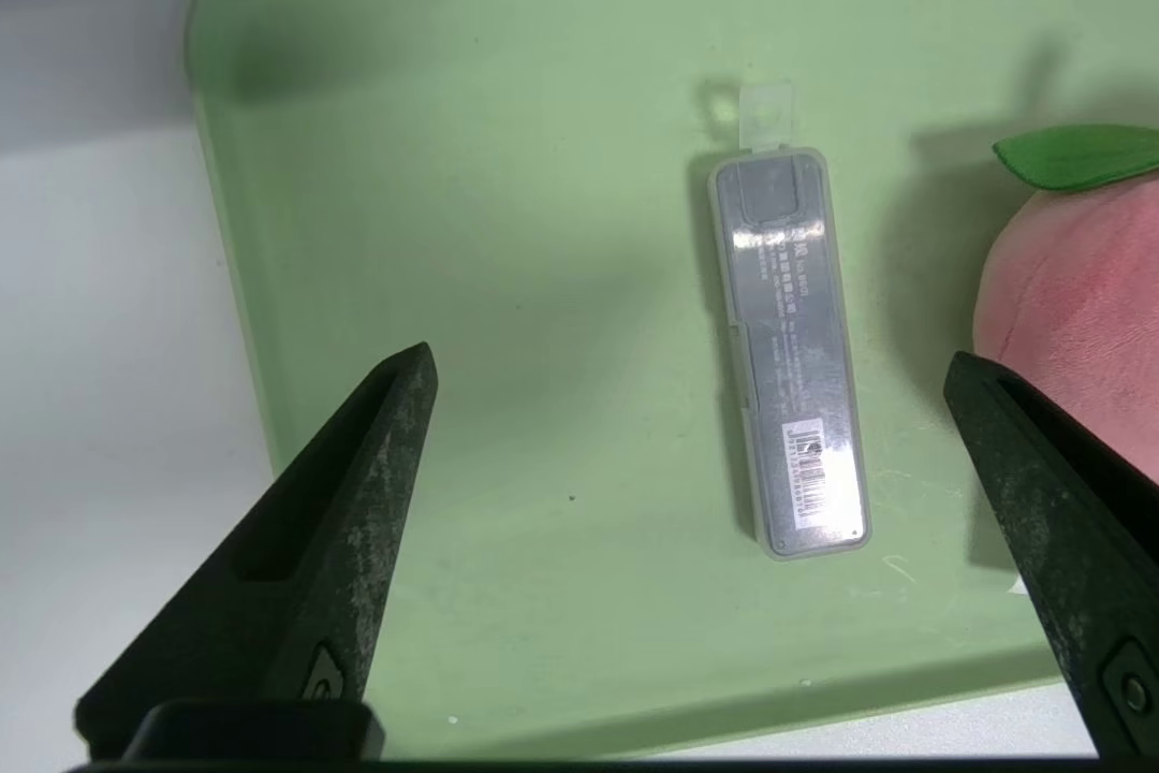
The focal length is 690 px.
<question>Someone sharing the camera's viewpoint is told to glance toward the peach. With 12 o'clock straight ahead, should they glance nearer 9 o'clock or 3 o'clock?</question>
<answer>3 o'clock</answer>
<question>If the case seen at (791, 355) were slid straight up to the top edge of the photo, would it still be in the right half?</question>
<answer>yes</answer>
